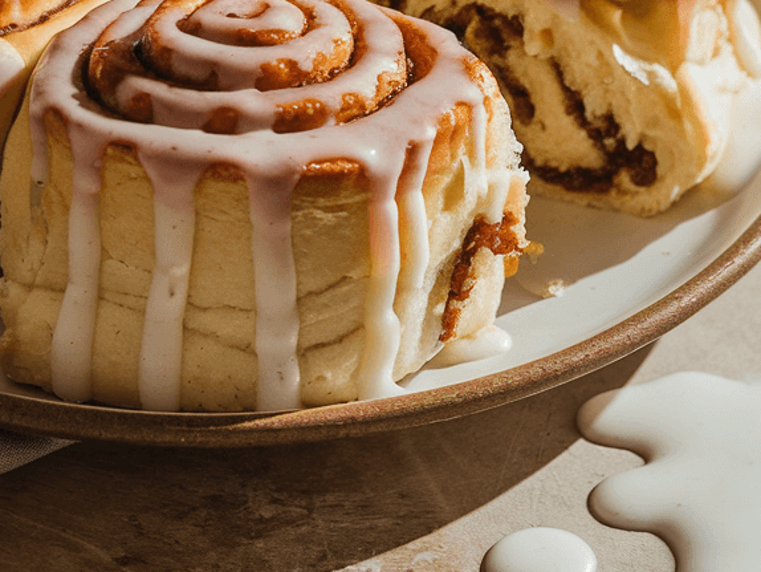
From the viewpoint of this photo, the cinnamon roll seen at 252,202 is 37.0 cm away.
